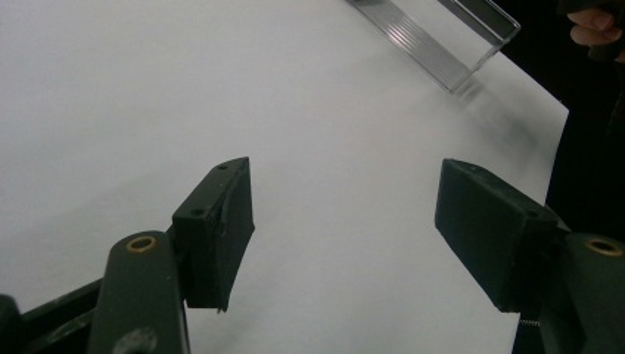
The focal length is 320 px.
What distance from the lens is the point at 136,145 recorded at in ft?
0.568

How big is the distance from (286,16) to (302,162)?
17.3cm

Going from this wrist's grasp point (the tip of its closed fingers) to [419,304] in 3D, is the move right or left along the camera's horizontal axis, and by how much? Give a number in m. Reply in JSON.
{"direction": "right", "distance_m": 0.055}

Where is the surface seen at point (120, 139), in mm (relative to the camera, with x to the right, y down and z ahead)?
(-103, -20, 171)

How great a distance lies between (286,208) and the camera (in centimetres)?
19.1

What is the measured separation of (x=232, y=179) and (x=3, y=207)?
0.115 metres

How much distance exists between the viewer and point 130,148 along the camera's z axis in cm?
17.1

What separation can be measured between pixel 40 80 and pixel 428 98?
0.317 metres

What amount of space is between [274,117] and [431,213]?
137 mm

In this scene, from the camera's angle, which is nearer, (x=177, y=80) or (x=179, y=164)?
(x=179, y=164)

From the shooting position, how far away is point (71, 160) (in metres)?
0.155

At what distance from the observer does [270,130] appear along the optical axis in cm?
22.0

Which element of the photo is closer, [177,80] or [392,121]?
[177,80]

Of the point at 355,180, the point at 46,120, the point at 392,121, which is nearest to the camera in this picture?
the point at 46,120

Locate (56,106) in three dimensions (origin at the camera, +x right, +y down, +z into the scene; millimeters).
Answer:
(-134, -37, 166)

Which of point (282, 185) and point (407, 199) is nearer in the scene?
point (282, 185)

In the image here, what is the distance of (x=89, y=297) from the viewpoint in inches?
2.43

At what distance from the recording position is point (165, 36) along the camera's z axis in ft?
0.748

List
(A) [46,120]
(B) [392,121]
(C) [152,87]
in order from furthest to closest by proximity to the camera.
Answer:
(B) [392,121], (C) [152,87], (A) [46,120]

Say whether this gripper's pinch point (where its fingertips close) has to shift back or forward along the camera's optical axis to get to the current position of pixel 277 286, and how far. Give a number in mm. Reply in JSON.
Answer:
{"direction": "forward", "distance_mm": 52}

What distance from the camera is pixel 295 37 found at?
0.968 ft

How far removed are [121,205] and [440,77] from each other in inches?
13.81

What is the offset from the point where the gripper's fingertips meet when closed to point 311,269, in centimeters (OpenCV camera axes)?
(-1.0, 4.9, 6.5)

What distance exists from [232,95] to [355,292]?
15.3 cm

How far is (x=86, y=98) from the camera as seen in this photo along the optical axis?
17.6 centimetres

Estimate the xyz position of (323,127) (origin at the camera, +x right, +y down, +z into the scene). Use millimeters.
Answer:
(8, -38, 244)

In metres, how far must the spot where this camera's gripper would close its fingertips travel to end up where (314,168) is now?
0.106
